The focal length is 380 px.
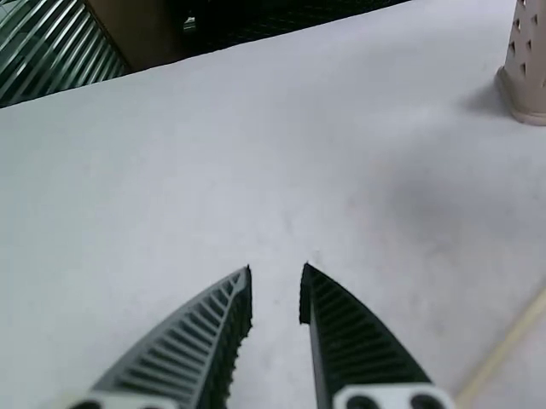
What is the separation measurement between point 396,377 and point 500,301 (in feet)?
0.466

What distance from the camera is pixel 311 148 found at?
0.303 metres

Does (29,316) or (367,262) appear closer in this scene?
(367,262)

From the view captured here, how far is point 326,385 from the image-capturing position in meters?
0.084

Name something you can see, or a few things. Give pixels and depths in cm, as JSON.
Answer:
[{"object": "basket", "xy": [528, 60], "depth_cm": 24.9}]

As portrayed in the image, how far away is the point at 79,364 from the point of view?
0.235m

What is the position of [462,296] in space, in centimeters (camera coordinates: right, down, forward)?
(9.9, 4.8, 20.2)

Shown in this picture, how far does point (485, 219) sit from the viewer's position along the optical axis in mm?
227

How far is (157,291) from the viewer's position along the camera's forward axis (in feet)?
0.832

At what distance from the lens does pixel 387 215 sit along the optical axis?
9.69 inches

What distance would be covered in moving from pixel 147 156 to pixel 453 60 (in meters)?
0.279

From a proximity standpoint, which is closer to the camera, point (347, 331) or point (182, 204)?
point (347, 331)

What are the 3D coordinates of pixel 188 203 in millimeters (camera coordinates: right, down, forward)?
(-66, -1, 299)

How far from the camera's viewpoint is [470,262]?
213mm

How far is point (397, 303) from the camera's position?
0.208 meters

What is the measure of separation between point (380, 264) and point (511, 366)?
78mm

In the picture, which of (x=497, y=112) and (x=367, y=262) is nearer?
(x=367, y=262)

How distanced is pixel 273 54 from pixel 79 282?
28.8 cm
